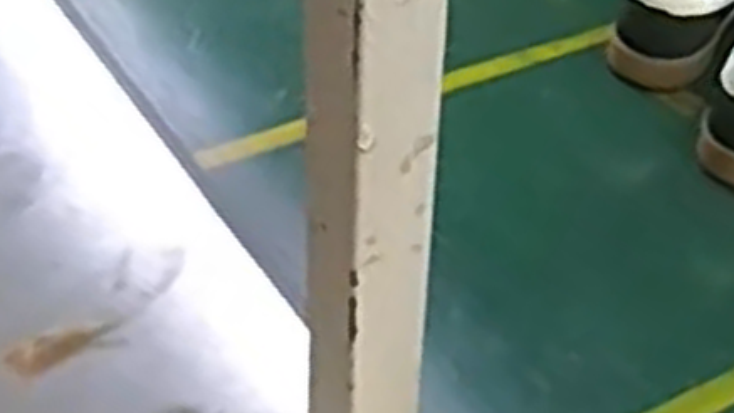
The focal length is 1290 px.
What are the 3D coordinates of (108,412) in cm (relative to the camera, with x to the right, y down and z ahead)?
(-14.6, 11.6, 76.3)

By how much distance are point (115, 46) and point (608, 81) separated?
1.367 feet

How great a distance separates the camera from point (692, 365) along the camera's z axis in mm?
852

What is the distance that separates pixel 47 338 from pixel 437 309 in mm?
240

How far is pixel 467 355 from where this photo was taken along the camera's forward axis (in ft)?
2.698

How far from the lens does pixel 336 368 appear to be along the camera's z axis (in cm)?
60.0

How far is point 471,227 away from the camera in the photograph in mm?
897

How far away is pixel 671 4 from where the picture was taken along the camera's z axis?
1.025m

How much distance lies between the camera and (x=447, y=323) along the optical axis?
2.750ft

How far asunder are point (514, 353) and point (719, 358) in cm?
14.6

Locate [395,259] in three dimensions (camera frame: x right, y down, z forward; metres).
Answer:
(0.013, 0.023, 0.561)

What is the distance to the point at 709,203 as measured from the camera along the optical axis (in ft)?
3.458

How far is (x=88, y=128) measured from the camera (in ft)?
3.158

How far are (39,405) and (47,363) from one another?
0.096 ft

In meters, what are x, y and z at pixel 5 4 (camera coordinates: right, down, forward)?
(-0.303, -0.171, 1.104)

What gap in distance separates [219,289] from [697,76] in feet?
1.547

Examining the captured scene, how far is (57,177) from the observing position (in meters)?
0.914
